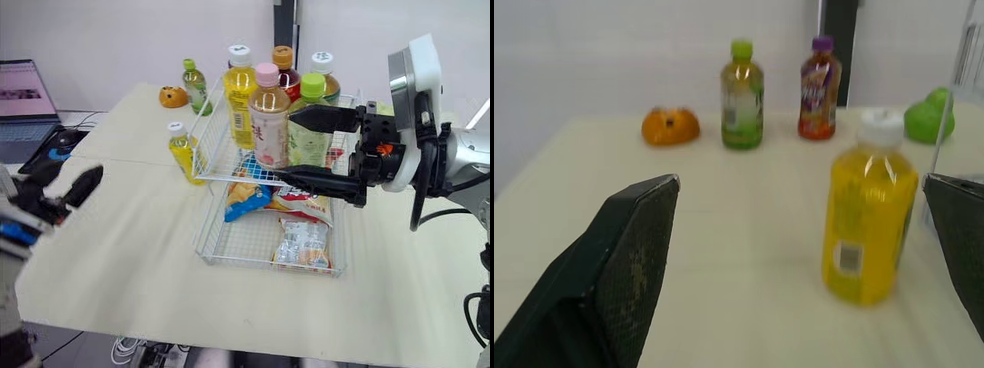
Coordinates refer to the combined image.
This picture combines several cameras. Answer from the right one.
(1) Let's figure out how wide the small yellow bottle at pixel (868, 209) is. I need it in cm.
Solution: 5.8 centimetres
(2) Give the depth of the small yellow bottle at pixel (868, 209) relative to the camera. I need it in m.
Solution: 0.237 metres
